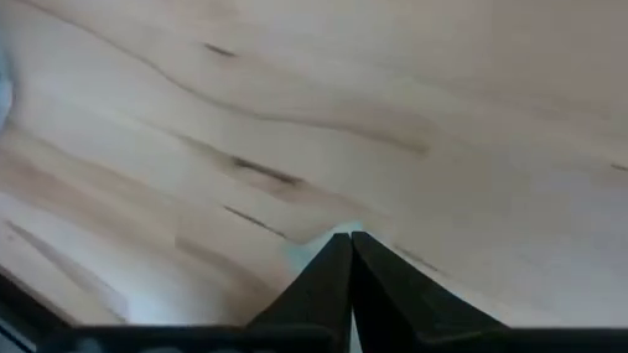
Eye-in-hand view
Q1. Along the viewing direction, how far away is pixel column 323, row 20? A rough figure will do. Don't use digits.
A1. Twelve centimetres.

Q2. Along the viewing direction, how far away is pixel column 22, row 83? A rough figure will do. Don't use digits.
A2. Nineteen centimetres.

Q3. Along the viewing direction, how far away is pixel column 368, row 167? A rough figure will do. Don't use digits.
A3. Twelve centimetres.

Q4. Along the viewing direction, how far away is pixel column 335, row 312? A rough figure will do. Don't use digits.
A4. Six centimetres.

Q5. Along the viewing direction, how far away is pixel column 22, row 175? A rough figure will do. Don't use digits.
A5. Twenty-one centimetres.

